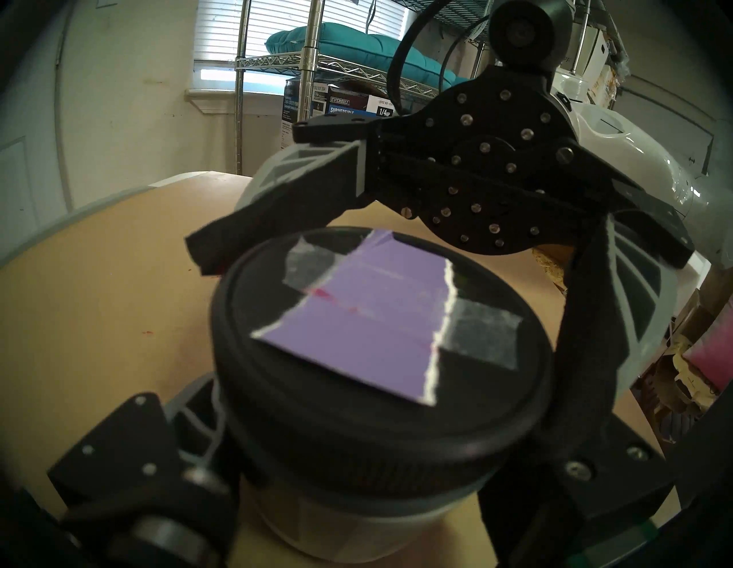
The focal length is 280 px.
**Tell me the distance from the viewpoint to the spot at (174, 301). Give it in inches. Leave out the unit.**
6.1

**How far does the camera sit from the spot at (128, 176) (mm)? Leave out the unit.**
732

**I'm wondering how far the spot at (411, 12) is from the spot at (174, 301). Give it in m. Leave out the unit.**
1.529

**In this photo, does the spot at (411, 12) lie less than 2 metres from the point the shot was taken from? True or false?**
True

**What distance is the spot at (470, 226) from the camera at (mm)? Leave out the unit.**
132

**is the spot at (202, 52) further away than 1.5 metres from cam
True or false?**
False

